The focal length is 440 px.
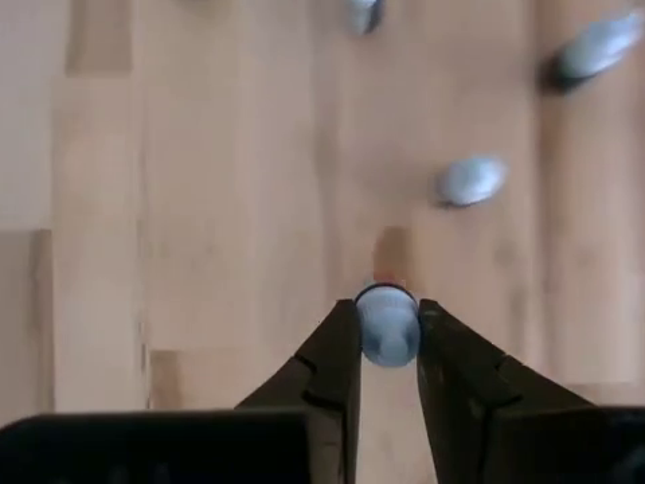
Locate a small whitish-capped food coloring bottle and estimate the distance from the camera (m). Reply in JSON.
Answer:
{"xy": [387, 323], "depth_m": 0.099}

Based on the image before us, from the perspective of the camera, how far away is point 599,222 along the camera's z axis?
0.189m

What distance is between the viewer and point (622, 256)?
18.7cm

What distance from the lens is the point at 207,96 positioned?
20.3 cm

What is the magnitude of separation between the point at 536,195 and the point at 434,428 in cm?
14.4

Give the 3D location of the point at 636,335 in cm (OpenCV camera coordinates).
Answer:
(14.1, 4.2, 18.6)

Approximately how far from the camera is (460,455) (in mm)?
69

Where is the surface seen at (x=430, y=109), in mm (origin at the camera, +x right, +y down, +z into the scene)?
(49, -60, 195)

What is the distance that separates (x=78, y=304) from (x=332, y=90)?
0.497 ft

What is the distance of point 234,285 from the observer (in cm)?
19.9

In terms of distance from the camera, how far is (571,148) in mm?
190

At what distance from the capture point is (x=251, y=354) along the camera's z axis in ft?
0.649

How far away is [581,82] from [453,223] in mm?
87

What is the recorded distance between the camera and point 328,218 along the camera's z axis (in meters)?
0.197

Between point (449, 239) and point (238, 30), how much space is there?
0.136m
